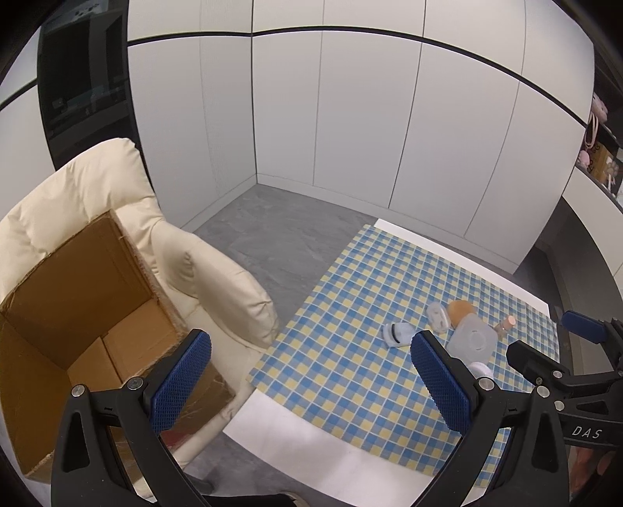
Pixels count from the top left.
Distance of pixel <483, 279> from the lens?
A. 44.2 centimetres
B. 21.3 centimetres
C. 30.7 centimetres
A

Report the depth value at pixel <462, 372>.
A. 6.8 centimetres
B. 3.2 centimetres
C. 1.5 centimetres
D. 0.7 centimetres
A

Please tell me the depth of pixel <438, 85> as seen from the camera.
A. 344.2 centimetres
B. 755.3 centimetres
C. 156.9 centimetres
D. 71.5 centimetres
D

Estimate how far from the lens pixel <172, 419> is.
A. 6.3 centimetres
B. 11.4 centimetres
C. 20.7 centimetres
A

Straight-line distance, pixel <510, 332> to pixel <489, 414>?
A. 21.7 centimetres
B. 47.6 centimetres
B

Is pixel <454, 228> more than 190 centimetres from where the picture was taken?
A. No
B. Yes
A

